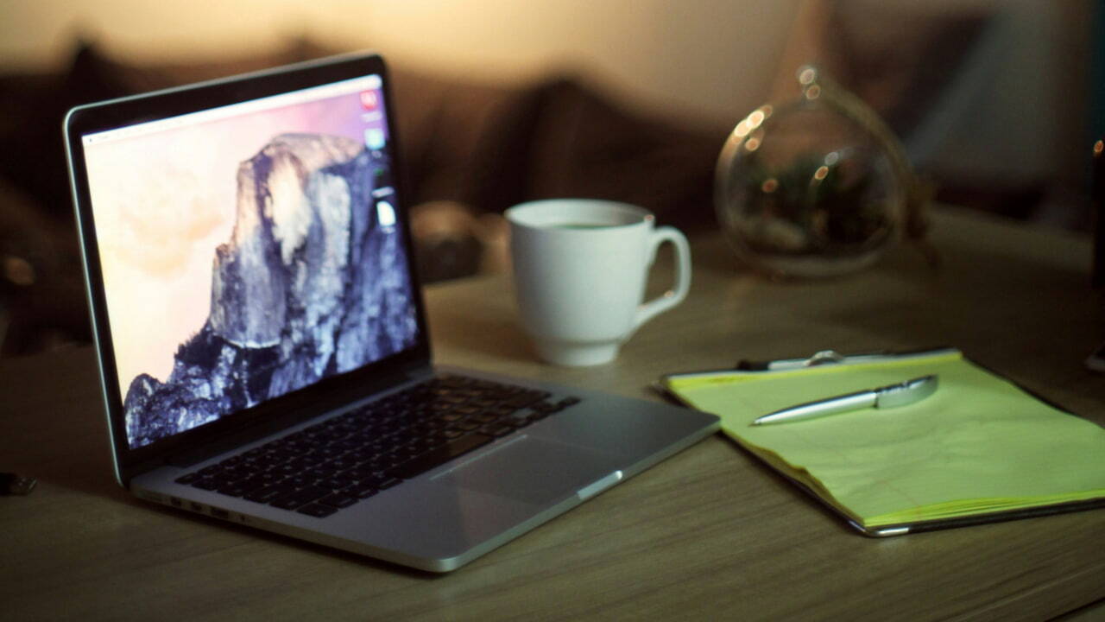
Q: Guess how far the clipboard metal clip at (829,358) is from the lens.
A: That's 44 in.
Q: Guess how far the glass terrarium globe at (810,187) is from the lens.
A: That's 51 in.
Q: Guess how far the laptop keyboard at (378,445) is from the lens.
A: That's 38 in.
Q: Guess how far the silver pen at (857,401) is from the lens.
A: That's 40 in.
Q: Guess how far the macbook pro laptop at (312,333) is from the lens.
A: That's 40 in.
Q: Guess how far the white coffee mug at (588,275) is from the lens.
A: That's 43 in.
